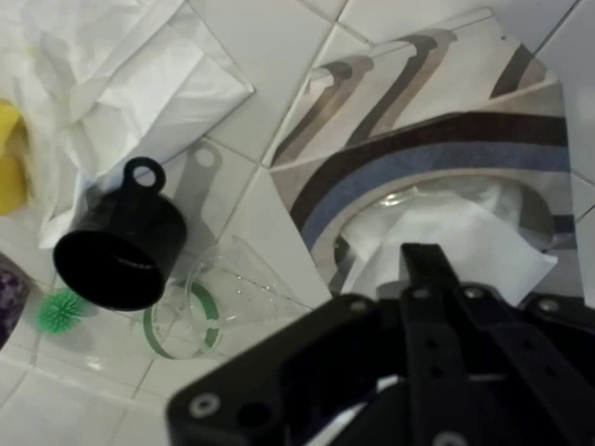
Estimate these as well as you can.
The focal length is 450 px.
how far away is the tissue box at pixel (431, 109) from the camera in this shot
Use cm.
16.9 centimeters.
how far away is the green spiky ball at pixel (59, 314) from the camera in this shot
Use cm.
40.3 centimeters.
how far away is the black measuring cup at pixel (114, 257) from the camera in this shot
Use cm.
36.8 centimeters.
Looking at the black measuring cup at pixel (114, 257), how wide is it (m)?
0.095 meters.
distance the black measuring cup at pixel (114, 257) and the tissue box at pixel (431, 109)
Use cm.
30.3 centimeters.
